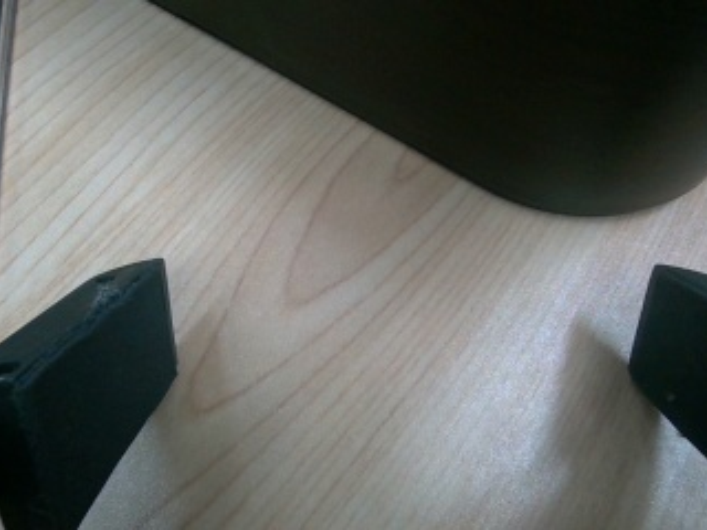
farthest of the spot at column 303, row 98 and the spot at column 531, row 91	the spot at column 303, row 98
farthest of the spot at column 394, row 182 and the spot at column 352, row 403	the spot at column 394, row 182
depth of the spot at column 82, row 228	109 millimetres
